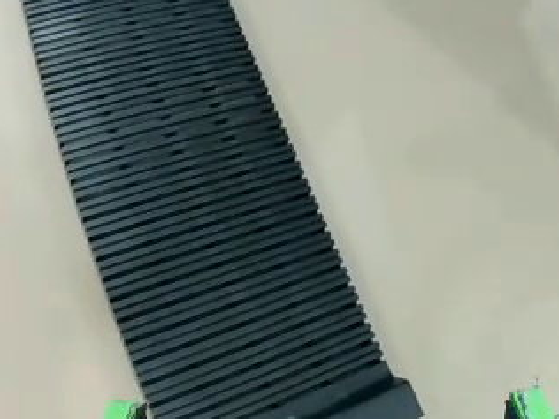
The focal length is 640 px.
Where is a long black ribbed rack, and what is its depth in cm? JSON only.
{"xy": [266, 380], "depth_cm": 45.0}
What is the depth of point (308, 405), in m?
0.451
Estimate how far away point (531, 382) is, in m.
0.547
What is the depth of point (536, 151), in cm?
63.4
